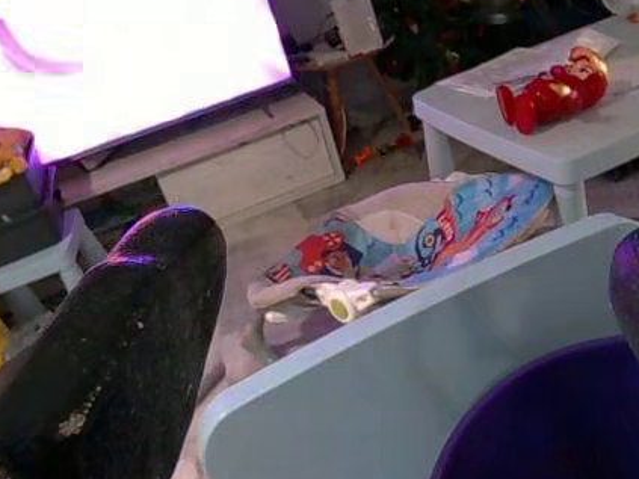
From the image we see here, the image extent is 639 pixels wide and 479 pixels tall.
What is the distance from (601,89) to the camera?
979 millimetres

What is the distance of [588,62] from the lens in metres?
0.981

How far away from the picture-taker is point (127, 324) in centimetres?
7.0

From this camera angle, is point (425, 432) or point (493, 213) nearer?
point (425, 432)

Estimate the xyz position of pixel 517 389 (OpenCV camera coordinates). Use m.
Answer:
(0.132, 0.100, 0.409)

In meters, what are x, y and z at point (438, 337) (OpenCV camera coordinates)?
(0.086, 0.070, 0.441)

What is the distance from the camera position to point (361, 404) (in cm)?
43.8

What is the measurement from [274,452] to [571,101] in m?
0.789

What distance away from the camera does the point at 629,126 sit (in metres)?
0.927

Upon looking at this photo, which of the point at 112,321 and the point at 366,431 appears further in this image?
the point at 366,431

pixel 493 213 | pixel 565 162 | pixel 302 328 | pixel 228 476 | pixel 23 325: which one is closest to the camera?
pixel 228 476

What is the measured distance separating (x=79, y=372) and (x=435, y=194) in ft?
4.051

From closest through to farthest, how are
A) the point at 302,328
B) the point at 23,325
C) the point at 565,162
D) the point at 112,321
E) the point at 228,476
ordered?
the point at 112,321 < the point at 228,476 < the point at 565,162 < the point at 302,328 < the point at 23,325

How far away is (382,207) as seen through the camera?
137.6 cm

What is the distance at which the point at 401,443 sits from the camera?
453mm

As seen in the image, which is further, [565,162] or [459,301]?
[565,162]

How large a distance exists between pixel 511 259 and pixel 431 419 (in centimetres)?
13.1

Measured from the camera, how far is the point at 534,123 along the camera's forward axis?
3.209 ft

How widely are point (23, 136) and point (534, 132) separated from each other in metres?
1.339

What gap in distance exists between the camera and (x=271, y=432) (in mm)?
427

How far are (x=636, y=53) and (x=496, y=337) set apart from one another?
3.184ft

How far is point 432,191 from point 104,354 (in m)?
1.239

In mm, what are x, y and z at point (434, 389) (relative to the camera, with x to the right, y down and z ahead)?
(84, 108, 449)
